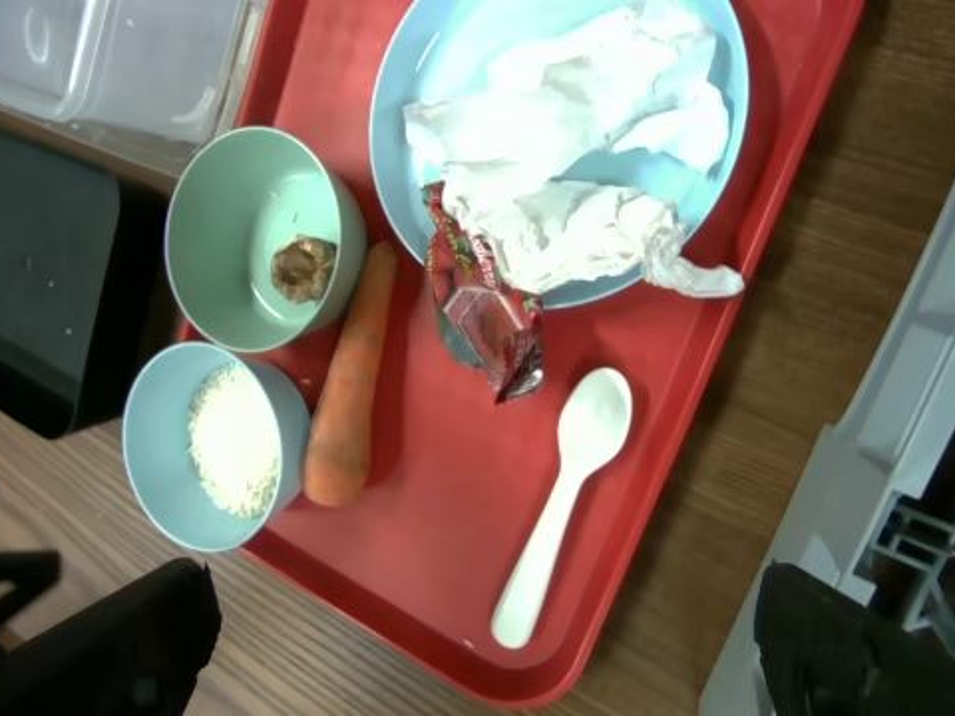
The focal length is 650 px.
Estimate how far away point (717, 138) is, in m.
0.281
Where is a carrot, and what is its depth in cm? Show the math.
Location: (339, 450)
Opposite edges: (331, 506), (364, 264)
Apparent size = sqrt((364 - 331)^2 + (506 - 264)^2) = 244 px
Actual size: about 13.1 cm
Distance from the camera = focal length * actual size / apparent size = 650 * 13.1 / 244 = 34.9 cm
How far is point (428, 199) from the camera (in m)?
0.331
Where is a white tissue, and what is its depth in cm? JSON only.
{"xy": [599, 88], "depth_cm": 27.7}
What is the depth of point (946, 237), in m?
0.228
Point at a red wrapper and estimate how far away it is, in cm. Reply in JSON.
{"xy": [490, 315], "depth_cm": 30.6}
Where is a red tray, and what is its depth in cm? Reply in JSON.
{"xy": [404, 557], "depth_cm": 36.8}
